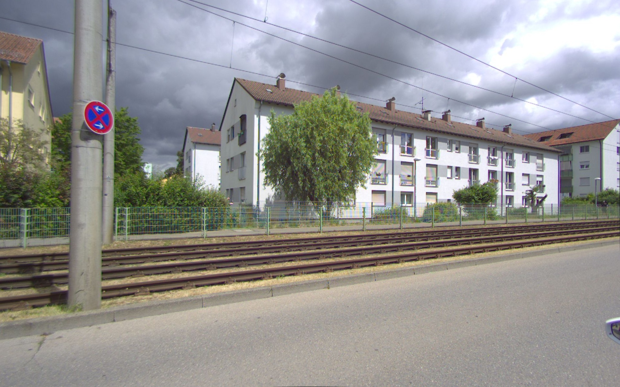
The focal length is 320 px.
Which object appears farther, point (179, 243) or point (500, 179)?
point (500, 179)

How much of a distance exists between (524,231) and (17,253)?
805 inches

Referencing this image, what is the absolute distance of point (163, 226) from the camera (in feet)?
43.0

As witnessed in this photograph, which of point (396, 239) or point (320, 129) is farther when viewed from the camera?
point (320, 129)

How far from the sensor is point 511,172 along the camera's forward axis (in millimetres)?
39458

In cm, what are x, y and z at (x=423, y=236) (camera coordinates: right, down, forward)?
(466, 166, 1338)

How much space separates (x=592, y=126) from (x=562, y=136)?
4.58m

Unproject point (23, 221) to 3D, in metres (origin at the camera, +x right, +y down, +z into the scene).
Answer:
(-8.33, 0.71, 9.15)

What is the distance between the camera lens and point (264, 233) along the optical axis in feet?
42.2

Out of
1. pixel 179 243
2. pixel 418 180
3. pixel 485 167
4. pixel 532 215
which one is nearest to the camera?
pixel 179 243

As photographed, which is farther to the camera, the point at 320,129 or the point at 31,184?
the point at 320,129

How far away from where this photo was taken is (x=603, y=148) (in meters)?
54.4

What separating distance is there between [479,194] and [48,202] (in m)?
30.6

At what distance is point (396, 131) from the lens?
3017cm

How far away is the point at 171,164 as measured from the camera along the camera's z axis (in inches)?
2780

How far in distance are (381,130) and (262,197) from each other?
518 inches

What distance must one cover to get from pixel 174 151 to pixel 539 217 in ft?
223

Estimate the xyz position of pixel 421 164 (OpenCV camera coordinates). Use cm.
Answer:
(1094, -296, 3181)

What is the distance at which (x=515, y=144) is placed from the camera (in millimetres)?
39855

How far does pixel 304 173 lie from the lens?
63.4ft

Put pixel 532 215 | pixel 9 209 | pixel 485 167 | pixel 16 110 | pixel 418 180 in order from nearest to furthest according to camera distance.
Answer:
pixel 9 209
pixel 16 110
pixel 532 215
pixel 418 180
pixel 485 167

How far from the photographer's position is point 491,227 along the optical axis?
17833mm

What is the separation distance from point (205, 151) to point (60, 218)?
41.6 m
